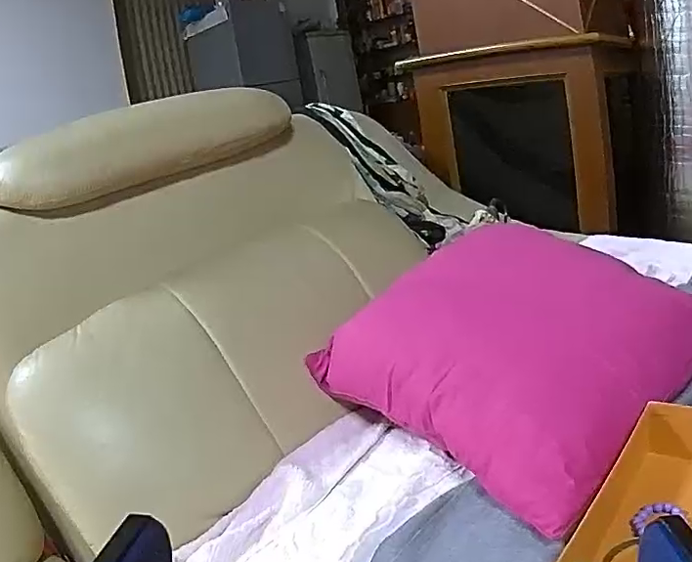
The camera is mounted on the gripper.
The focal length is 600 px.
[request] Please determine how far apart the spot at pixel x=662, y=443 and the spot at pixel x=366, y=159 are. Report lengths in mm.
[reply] approx 758 mm
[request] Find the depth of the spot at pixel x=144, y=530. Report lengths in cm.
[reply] Roughly 10.2 cm from the viewpoint.
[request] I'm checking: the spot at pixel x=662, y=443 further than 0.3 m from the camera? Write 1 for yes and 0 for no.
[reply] 1
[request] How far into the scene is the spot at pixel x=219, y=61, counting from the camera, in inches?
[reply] Its depth is about 173.5 in.
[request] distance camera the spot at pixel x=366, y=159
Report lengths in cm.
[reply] 110.3 cm.
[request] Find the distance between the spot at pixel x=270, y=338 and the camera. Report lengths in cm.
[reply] About 71.5 cm.
